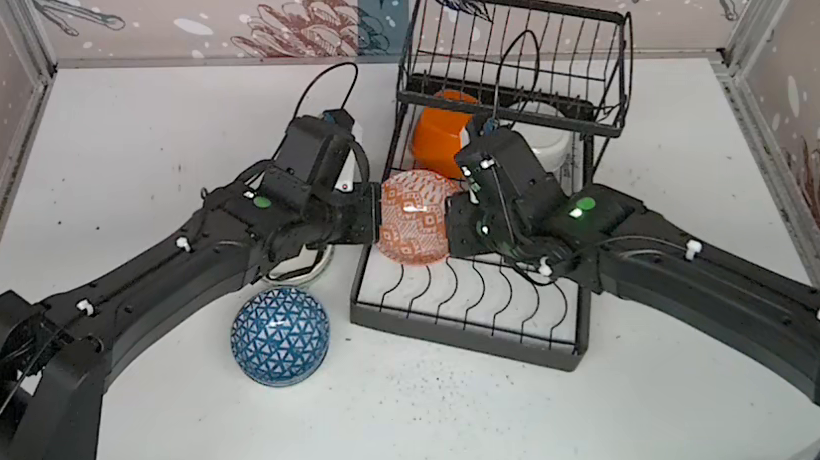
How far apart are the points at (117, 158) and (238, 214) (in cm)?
57.3
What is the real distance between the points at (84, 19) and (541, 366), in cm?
88.3
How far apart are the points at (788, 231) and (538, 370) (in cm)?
44.9
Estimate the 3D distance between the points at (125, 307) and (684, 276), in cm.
39.9
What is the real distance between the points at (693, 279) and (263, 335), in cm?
52.9
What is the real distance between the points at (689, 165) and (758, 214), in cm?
11.4
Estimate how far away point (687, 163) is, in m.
1.10
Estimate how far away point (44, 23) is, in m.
1.21
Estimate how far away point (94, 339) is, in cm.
46.7
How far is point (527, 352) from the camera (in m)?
0.89
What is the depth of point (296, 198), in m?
0.67
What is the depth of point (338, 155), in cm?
69.2
